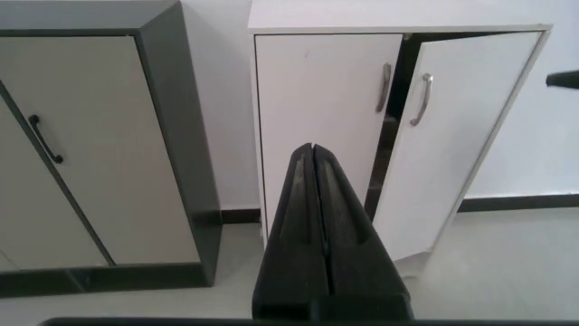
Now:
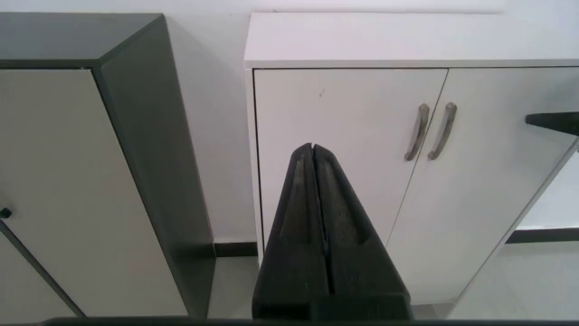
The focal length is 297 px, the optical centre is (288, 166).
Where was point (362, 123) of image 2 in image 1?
[341, 81]
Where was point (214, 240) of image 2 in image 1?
[221, 207]
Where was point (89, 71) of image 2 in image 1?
[132, 37]
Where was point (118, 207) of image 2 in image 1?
[147, 155]
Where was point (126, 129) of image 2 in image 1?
[157, 86]
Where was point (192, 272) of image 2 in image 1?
[203, 226]
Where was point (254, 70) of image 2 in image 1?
[255, 36]
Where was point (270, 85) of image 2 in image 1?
[268, 50]
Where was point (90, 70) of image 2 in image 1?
[133, 37]
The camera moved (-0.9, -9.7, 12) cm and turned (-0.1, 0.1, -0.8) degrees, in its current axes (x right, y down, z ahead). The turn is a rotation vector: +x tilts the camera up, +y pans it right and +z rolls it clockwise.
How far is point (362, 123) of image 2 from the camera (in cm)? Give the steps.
Match in image 1: (341, 81)
Lens distortion: small
With the camera's turn undone = (341, 81) rotated by (0.1, -0.1, 0.8) degrees = (342, 81)
Disparity in y = 81 - 123 = -42 px
Pixels from centre = 81 - 166 = -85 px
Depth = (focal length × move down - pixels from centre × move ahead) / disparity = (297 × (-9.7) - (-85) × 12) / (-42) = (-2880.9 - (-1020)) / (-42) = -1860.9 / (-42) = 44.3 cm
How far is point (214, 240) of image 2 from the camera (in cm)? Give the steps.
Match in image 1: (221, 207)
Lens distortion: small
With the camera's turn undone = (221, 207) rotated by (0.1, -0.1, 0.8) degrees = (220, 206)
Disparity in y = 206 - 240 = -34 px
Pixels from centre = 206 - 166 = 40 px
Depth = (focal length × move down - pixels from centre × move ahead) / disparity = (297 × (-9.7) - 40 × 12) / (-34) = (-2880.9 - 480) / (-34) = -3360.9 / (-34) = 98.9 cm
